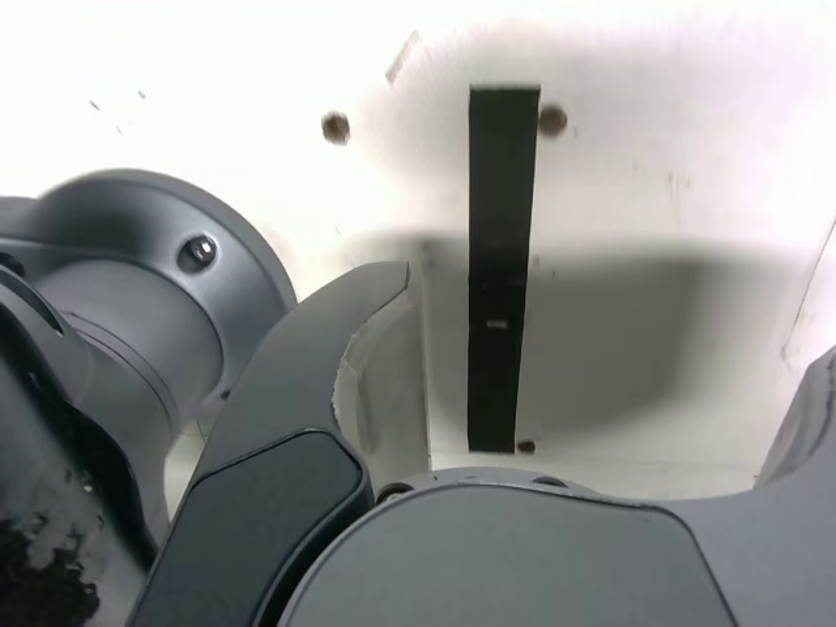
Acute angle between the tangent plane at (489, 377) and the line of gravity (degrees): 90
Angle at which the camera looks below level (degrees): 57
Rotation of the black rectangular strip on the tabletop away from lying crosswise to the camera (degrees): 87
